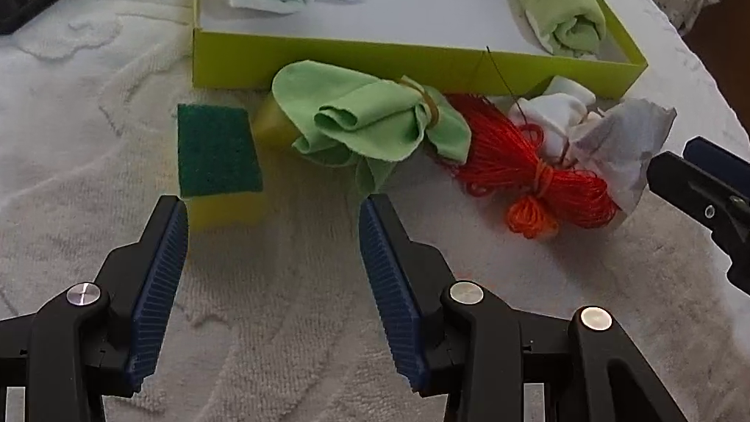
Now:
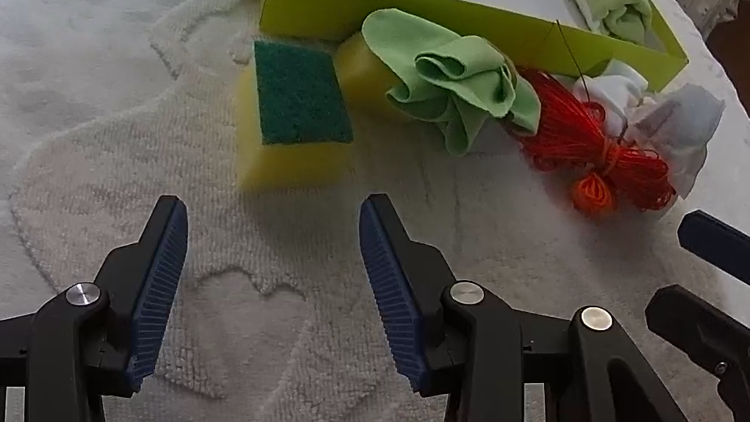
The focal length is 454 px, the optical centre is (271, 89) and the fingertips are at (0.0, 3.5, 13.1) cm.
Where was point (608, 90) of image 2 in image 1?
[546, 110]
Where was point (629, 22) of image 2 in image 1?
[581, 32]
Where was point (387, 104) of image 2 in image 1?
[297, 152]
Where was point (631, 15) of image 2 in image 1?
[582, 25]
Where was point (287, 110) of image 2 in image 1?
[202, 166]
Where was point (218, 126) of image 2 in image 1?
[155, 178]
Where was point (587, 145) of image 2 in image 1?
[520, 169]
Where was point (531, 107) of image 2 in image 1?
[459, 137]
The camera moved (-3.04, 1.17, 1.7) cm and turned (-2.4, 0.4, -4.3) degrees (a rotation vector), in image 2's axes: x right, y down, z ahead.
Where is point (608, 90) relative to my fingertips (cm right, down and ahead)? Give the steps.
In image 1: (546, 110)
Lens distortion: too large to triangulate
Depth: about 17.1 cm
Right of the camera: about 15.9 cm
Down from the camera: about 0.0 cm
Offset = (right, down, depth) - fingertips = (15.9, 0.0, 17.1) - (0.0, 3.5, 13.1) = (15.9, -3.5, 4.0) cm
Between the fingers? no
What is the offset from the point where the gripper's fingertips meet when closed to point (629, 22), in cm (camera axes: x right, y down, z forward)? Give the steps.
In image 1: (581, 32)
Lens distortion: too large to triangulate
Depth: about 21.7 cm
Right of the camera: about 22.5 cm
Down from the camera: about -4.2 cm
Offset = (right, down, depth) - fingertips = (22.5, -4.2, 21.7) - (0.0, 3.5, 13.1) = (22.5, -7.7, 8.6) cm
Between the fingers? no
